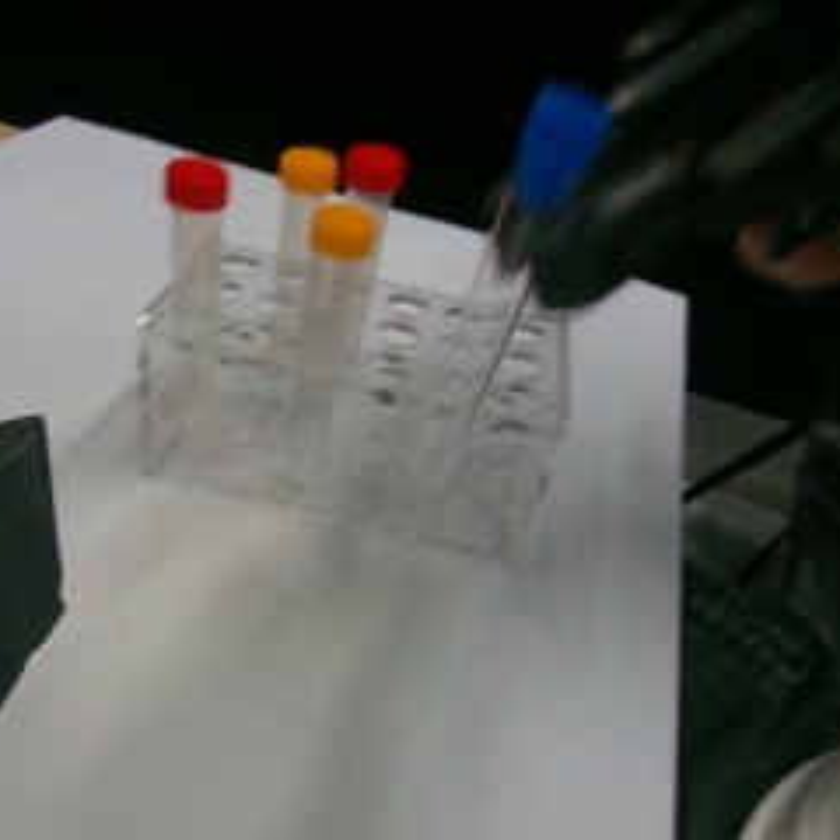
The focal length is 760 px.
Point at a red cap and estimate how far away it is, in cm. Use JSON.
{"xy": [194, 173], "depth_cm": 24.2}
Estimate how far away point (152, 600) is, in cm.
26.3
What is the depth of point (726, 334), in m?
1.271
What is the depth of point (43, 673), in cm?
23.5
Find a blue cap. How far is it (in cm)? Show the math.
Position in the image: (565, 127)
Opposite edges: (523, 131), (586, 162)
Size in the image = sqrt((586 - 523)^2 + (162 - 131)^2) = 70 px
Physical size: about 1.5 cm
Depth = focal length * physical size / size in the image = 760 * 1.5 / 70 = 16.3 cm
